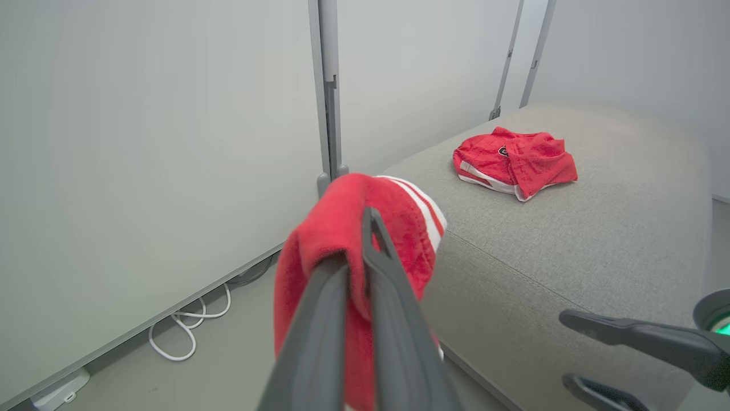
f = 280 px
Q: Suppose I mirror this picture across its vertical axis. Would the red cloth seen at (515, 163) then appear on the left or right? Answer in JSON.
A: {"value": "left"}
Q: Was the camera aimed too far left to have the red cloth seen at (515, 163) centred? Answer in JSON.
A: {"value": "yes"}
